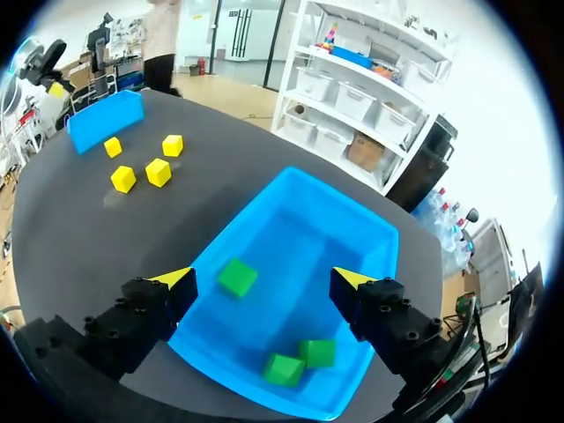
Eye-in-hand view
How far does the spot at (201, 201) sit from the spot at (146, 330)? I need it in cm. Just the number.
22.4

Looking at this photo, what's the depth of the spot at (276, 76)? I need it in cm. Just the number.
261.7

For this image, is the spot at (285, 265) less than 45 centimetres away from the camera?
Yes

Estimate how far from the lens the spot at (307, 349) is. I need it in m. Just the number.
0.131

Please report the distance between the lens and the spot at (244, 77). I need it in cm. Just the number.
283.9

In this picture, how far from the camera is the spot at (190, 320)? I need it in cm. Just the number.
15.4

